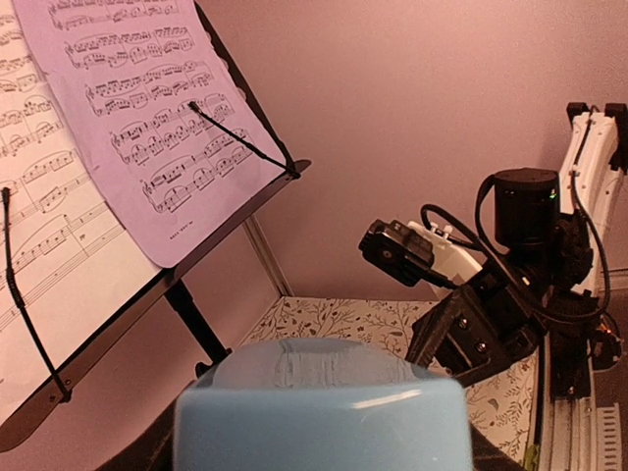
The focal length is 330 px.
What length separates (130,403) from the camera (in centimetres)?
59.7

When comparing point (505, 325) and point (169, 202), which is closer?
point (505, 325)

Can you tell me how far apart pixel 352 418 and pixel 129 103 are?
28.0cm

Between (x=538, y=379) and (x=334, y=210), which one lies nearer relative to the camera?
(x=538, y=379)

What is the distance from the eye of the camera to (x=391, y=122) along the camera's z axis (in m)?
0.62

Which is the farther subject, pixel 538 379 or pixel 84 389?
pixel 84 389

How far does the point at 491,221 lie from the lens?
2.042ft

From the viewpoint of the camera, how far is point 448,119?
56.6 centimetres

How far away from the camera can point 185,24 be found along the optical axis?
0.30m

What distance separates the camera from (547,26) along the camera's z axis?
0.39 meters

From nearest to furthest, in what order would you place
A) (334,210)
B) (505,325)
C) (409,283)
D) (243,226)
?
(505,325) < (409,283) < (334,210) < (243,226)

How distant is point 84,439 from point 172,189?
2.085 ft

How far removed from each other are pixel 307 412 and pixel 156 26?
0.36 metres

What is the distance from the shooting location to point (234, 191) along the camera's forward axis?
0.30m

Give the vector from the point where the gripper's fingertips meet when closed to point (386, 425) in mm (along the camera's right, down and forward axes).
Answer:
(13, -18, -44)

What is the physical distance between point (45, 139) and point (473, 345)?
32.2cm

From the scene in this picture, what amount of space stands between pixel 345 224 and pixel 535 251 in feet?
1.88

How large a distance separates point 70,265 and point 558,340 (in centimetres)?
66.0

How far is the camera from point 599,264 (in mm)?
346

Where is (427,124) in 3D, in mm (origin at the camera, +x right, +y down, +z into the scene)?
(221, -204, 590)

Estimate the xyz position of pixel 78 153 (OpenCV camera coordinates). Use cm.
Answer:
(-16.5, -5.5, 19.5)

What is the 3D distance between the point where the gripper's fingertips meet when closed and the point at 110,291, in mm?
161

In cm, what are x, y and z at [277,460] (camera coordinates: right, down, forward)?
(-0.6, 3.9, 4.7)

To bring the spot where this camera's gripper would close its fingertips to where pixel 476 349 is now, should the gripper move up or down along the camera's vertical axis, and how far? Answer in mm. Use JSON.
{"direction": "down", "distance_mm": 26}

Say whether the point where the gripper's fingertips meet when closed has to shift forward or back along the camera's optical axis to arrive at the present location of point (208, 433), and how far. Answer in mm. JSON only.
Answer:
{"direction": "back", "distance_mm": 44}

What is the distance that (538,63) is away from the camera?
17.07 inches

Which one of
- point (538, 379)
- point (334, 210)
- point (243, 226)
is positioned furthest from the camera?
point (243, 226)
